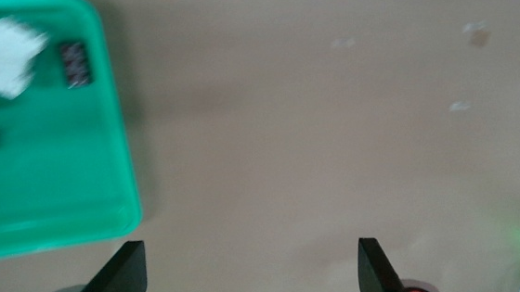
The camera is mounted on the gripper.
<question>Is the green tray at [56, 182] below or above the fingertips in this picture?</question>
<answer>above</answer>
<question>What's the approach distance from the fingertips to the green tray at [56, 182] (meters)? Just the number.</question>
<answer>0.316</answer>
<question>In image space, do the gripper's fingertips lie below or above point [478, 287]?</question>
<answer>above</answer>
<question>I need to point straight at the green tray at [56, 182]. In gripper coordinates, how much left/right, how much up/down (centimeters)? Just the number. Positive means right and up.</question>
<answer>-29.0, -6.5</answer>
